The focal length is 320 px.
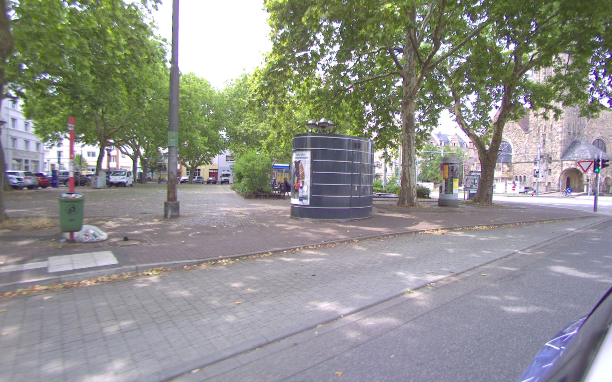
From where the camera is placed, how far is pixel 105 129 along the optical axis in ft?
124

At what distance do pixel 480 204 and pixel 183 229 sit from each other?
701 inches

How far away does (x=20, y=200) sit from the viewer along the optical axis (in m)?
14.8

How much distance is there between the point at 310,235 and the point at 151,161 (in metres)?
72.3

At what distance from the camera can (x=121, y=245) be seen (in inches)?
246

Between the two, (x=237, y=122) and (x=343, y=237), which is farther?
(x=237, y=122)

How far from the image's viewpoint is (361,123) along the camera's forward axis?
71.2 ft

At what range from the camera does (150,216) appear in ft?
33.2

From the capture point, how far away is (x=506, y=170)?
72.6 m

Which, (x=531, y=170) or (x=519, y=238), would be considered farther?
(x=531, y=170)

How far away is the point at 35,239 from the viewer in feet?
20.9

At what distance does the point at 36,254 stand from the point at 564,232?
45.6 feet

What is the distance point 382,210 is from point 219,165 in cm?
6690

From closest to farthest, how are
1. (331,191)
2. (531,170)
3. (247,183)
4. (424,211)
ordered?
(331,191) → (424,211) → (247,183) → (531,170)

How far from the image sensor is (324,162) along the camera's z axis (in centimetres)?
1018

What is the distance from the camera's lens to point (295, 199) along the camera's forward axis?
1057 cm

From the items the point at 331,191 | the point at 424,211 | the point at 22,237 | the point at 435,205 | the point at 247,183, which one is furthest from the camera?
the point at 247,183

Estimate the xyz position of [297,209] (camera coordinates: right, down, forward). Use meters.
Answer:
(-0.14, 0.70, 10.46)

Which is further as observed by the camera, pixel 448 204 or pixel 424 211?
pixel 448 204

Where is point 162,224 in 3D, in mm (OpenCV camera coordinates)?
(-3814, 990, 8635)

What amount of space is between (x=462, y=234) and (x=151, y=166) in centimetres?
7366

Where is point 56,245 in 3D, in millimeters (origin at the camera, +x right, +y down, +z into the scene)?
(-4598, 1053, 5924)

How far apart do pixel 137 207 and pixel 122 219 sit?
11.2 ft
